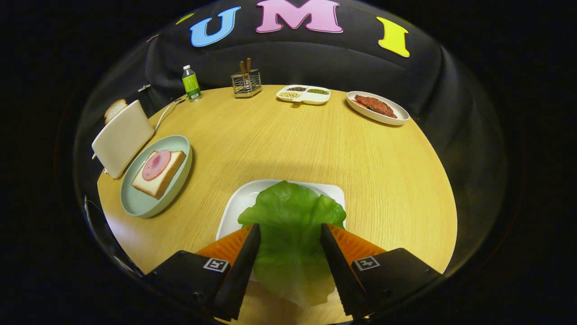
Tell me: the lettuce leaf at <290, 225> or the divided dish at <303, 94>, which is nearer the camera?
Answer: the lettuce leaf
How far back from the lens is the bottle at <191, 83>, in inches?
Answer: 16.2 in
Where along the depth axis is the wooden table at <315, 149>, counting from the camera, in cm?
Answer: 25.3 cm
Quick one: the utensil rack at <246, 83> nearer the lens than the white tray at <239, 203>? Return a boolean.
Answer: false
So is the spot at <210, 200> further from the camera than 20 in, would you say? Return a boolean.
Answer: false
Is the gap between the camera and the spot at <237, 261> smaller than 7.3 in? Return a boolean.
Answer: true
